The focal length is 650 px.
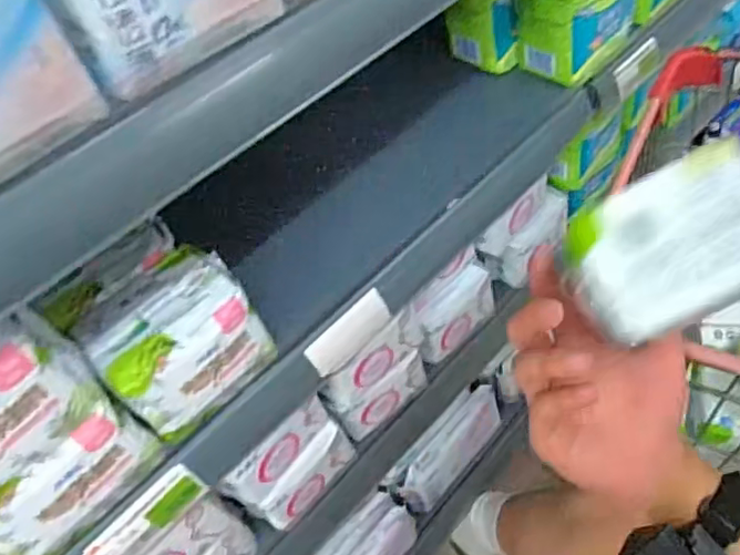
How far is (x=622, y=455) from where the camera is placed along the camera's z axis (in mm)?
387

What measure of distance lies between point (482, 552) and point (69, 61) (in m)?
0.906

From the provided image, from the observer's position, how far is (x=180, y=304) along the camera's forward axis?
0.498 metres

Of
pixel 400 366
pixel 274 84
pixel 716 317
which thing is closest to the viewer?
pixel 274 84

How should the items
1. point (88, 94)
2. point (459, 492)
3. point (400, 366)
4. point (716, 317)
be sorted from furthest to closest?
1. point (459, 492)
2. point (400, 366)
3. point (716, 317)
4. point (88, 94)

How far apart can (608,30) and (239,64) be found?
17.13 inches

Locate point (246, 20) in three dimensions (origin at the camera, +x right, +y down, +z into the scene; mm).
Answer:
(-64, -139, 364)

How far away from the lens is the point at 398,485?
2.928ft

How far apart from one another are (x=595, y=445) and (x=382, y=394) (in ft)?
1.163

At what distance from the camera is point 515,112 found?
0.665m

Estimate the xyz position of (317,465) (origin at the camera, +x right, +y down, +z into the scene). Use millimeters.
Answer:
(-50, 191, 688)

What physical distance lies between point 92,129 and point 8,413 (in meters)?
0.172

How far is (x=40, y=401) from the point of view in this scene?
0.415 meters

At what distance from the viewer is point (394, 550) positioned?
2.863 feet

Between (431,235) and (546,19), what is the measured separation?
247 millimetres

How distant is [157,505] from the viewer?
0.513 metres

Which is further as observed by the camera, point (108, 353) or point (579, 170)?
point (579, 170)

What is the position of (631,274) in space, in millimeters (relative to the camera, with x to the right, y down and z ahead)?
(142, -2, 336)

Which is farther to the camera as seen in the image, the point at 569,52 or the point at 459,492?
the point at 459,492

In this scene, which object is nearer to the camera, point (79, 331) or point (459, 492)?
point (79, 331)

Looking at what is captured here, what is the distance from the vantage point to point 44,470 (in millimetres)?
441

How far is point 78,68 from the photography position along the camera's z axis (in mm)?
330

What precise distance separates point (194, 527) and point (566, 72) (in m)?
0.549
